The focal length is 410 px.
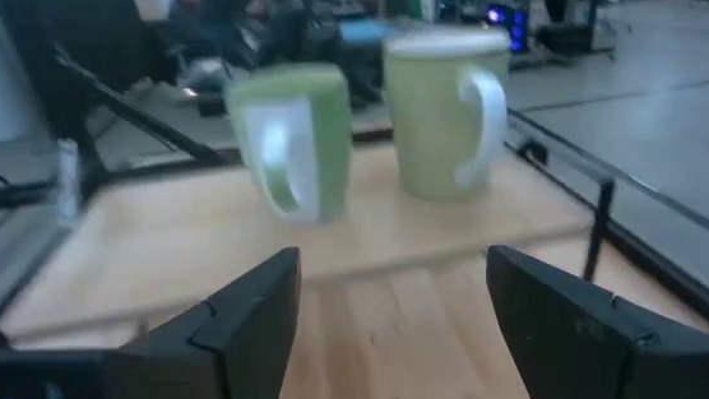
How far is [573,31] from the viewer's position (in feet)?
13.566

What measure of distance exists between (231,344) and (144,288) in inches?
9.68

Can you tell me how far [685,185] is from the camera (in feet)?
7.017

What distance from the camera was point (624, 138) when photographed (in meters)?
2.680

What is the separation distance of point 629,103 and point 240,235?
3683 mm

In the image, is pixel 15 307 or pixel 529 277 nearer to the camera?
pixel 529 277

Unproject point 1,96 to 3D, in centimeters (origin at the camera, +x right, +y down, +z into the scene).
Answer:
(-242.8, -71.2, 280.2)

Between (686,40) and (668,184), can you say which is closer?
(668,184)

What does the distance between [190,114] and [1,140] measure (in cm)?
267.2

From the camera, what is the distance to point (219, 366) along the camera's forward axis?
0.060m

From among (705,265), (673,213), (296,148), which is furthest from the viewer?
(673,213)

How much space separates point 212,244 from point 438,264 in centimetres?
16.8

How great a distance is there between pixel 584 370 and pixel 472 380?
0.320 meters

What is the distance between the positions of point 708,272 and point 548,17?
11.325ft

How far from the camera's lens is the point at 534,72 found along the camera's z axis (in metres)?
4.052

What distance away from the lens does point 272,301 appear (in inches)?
3.24

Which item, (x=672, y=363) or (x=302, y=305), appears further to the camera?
(x=302, y=305)

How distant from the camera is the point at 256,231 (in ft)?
1.059

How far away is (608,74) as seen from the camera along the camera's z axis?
3728 mm

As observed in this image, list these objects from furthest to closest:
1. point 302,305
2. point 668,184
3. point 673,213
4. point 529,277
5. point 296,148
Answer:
point 668,184 → point 673,213 → point 302,305 → point 296,148 → point 529,277

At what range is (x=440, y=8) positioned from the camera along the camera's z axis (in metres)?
5.200

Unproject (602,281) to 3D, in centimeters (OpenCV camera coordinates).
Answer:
(26.8, 8.8, 44.6)

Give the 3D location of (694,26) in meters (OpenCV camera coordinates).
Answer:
(4.011, -2.048, 4.791)
